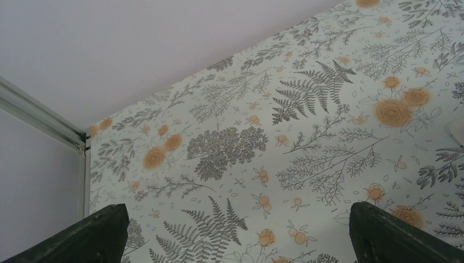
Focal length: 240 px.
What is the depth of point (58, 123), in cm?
46.0
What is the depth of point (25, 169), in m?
0.373
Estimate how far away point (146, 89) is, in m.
0.486
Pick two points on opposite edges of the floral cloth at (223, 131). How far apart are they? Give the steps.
Actual size ≈ 57.8 cm
Edges: (92, 131), (447, 131)
Size in the image = 447 − 92 = 355 px
